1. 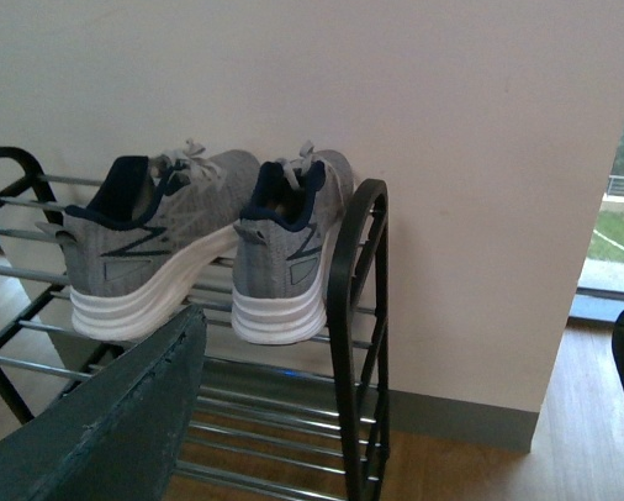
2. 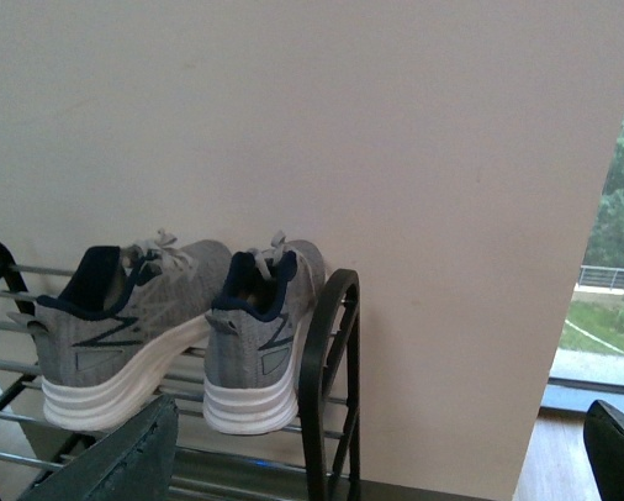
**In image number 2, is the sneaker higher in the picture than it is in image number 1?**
no

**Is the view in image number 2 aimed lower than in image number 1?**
no

